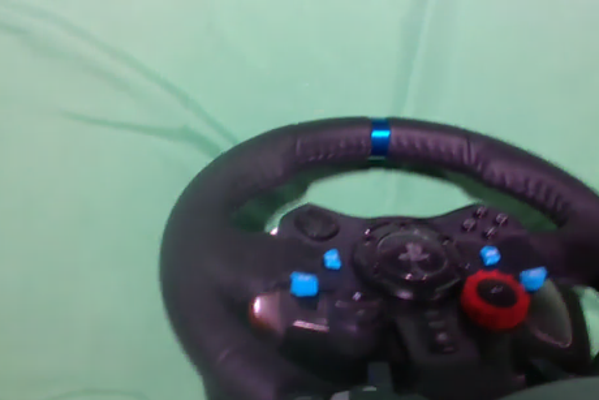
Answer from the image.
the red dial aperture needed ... 3 cm
